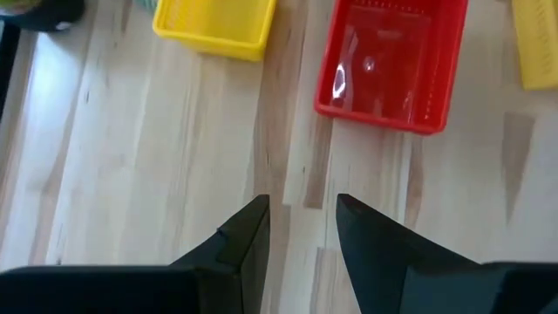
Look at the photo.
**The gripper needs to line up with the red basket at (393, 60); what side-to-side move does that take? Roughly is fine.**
Right 5 inches.

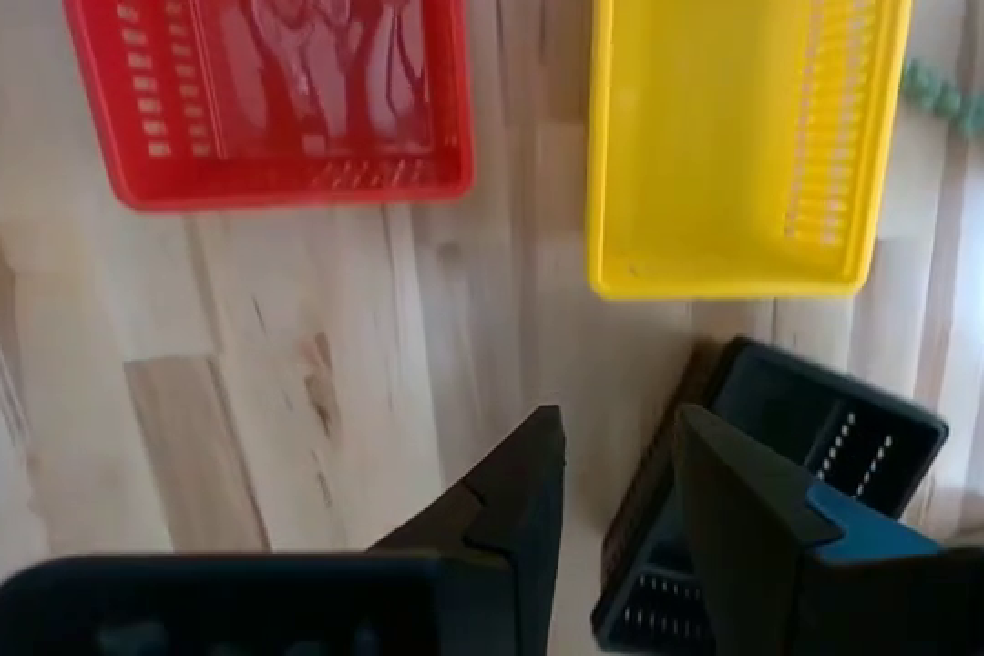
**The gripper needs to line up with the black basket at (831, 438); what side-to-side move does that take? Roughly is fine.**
Right 5 inches.

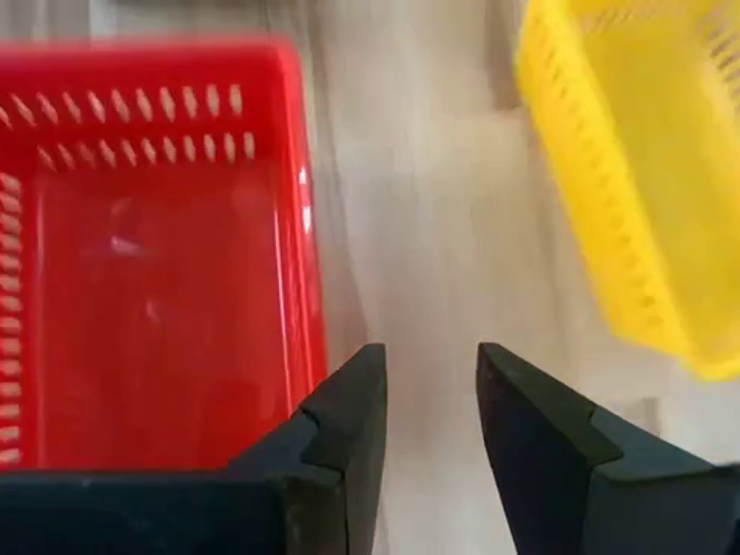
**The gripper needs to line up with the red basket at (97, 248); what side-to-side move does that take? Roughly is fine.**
Left 5 inches.

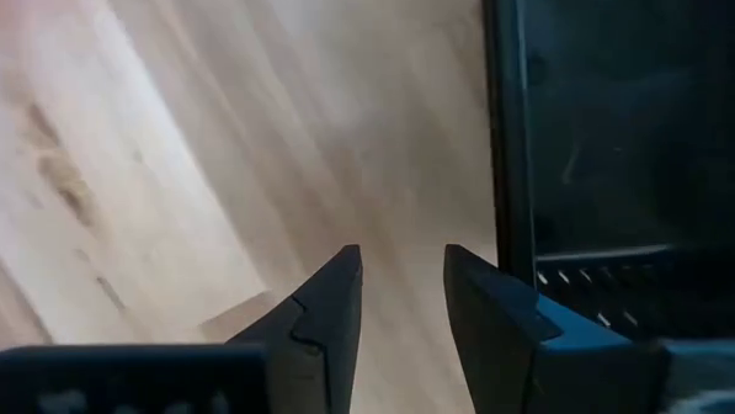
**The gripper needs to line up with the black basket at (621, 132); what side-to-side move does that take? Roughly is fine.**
Right 3 inches.

